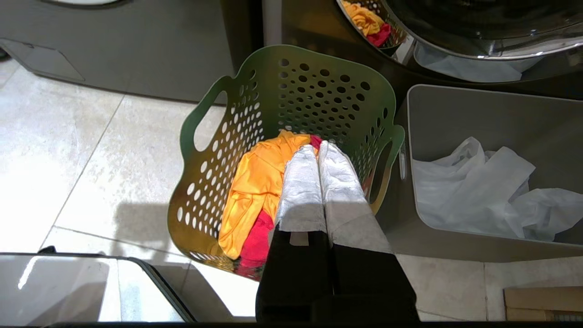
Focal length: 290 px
Estimate the camera's range to the dark green laundry basket seen at (292, 113). Use m. Answer: About 0.640 m
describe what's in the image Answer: A gripper with white-covered fingers reaches into a green perforated basket holding orange and red fabric, next to a grey bin with translucent plastic in it and an open front-loading machine.
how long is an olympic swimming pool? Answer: An Olympic swimming pool is 50 meters long.
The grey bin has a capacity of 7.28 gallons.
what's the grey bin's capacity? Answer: The grey bin's capacity is 7.28 gallons.
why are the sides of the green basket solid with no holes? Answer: They aren't solid, the green basket's sides are full of holes.
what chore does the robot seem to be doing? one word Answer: Laundry
